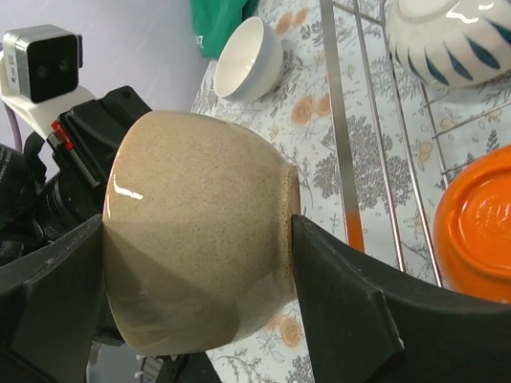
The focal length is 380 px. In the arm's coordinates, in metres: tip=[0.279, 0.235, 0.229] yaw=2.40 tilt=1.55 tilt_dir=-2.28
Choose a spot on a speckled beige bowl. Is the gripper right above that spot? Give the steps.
Speckled beige bowl: pixel (203, 197)
Where the gripper would land: (201, 223)
Offset right in the image ~ 0.018 m
Offset up in the image ~ -0.001 m
Image right, in the arm's axes = (cos(yaw), sin(yaw)) = (cos(2.40), sin(2.40)) = (-0.737, 0.675)
Image up, in the arm's axes = (-sin(yaw), cos(yaw)) = (-0.675, -0.737)
Move = offset right * image right + offset up * image up = 0.018 * (-0.737, 0.675) + (-0.001) * (-0.675, -0.737) = (-0.013, 0.013) m
Target = tip + move = (0.279, 0.235) + (-0.013, 0.013) = (0.266, 0.248) m
Length of the move = sqrt((-0.013)**2 + 0.013**2) = 0.018 m
Lined up (within 0.02 m)? 0.018 < 0.02, so yes
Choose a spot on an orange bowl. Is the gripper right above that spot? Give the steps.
Orange bowl: pixel (474, 212)
Where the gripper would land: (201, 223)
Offset right in the image ~ 0.046 m
Offset up in the image ~ 0.023 m
Image right, in the arm's axes = (cos(yaw), sin(yaw)) = (cos(2.40), sin(2.40)) = (-0.737, 0.675)
Image up, in the arm's axes = (-sin(yaw), cos(yaw)) = (-0.675, -0.737)
Move = offset right * image right + offset up * image up = 0.046 * (-0.737, 0.675) + 0.023 * (-0.675, -0.737) = (-0.049, 0.014) m
Target = tip + move = (0.279, 0.235) + (-0.049, 0.014) = (0.230, 0.249) m
Length of the move = sqrt((-0.049)**2 + 0.014**2) = 0.051 m
Lined up (within 0.02 m)? 0.051 >= 0.02, so no
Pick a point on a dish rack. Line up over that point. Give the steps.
Dish rack: pixel (452, 127)
Where the gripper would land: (201, 223)
Offset right in the image ~ 0.042 m
Offset up in the image ~ 0.114 m
Image right, in the arm's axes = (cos(yaw), sin(yaw)) = (cos(2.40), sin(2.40)) = (-0.737, 0.675)
Image up, in the arm's axes = (-sin(yaw), cos(yaw)) = (-0.675, -0.737)
Move = offset right * image right + offset up * image up = 0.042 * (-0.737, 0.675) + 0.114 * (-0.675, -0.737) = (-0.108, -0.056) m
Target = tip + move = (0.279, 0.235) + (-0.108, -0.056) = (0.171, 0.179) m
Length of the move = sqrt((-0.108)**2 + (-0.056)**2) = 0.122 m
Lined up already (within 0.02 m)? 0.122 >= 0.02, so no
